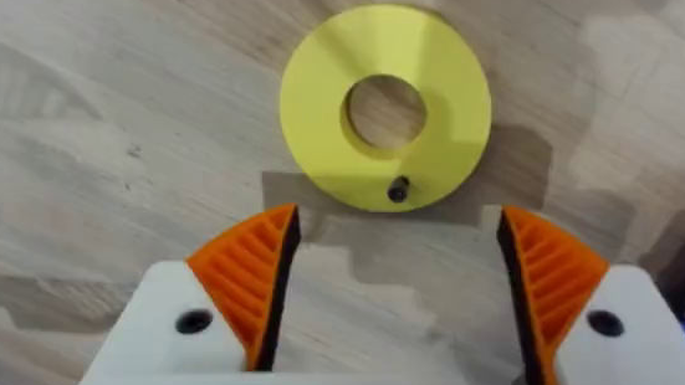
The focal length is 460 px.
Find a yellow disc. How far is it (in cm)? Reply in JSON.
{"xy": [386, 39], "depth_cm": 17.6}
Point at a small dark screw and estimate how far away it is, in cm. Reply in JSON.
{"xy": [399, 186], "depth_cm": 19.2}
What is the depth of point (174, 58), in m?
0.203
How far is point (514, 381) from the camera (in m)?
0.272
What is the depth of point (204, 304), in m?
0.152
